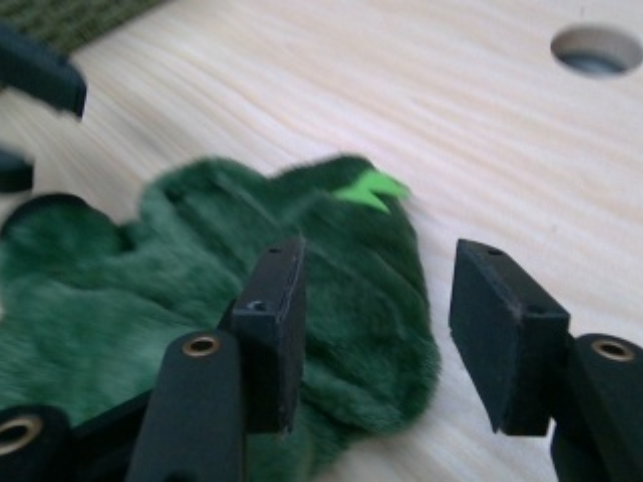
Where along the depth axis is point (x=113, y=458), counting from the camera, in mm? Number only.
62

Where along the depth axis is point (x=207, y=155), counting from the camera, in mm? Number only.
242

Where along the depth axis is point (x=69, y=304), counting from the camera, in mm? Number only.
146

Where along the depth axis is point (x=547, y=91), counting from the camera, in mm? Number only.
234

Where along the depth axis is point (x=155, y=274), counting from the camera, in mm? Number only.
162

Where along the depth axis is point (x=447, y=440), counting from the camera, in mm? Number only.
150

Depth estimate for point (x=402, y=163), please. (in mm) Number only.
220

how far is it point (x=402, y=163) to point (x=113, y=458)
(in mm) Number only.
187

